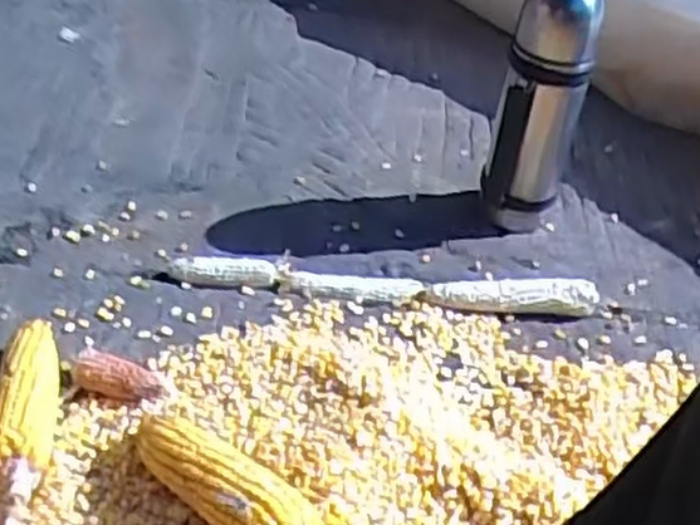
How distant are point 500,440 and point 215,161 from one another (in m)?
0.519

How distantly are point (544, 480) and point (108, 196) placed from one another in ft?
2.040

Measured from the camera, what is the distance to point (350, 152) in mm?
1198

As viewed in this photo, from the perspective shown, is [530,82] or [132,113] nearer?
[530,82]

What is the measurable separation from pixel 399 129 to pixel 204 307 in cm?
40.6

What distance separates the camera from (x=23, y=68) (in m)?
1.245

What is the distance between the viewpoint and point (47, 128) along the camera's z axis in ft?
3.811

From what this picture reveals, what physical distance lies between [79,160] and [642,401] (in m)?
0.715

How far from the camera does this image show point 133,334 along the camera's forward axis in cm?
95.1

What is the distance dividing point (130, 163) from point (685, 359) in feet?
2.281

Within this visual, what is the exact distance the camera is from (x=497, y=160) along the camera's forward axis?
1.131 metres

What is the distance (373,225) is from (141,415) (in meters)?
0.388

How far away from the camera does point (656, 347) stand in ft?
3.366

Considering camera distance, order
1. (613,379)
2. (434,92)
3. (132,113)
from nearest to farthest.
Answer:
1. (613,379)
2. (132,113)
3. (434,92)

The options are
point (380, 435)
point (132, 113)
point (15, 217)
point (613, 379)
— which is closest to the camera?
point (380, 435)

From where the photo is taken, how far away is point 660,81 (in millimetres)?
1292

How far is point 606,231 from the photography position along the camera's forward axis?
3.773 ft

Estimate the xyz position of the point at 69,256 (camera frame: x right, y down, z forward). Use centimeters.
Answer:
(-31.0, -0.6, 103.1)

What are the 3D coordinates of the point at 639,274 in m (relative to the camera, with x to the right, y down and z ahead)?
(0.353, 0.015, 1.113)

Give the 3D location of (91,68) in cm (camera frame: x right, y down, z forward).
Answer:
(-35.3, -26.5, 127.0)

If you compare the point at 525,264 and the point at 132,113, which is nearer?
the point at 525,264

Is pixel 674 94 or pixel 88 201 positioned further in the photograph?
pixel 674 94

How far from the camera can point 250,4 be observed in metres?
1.455
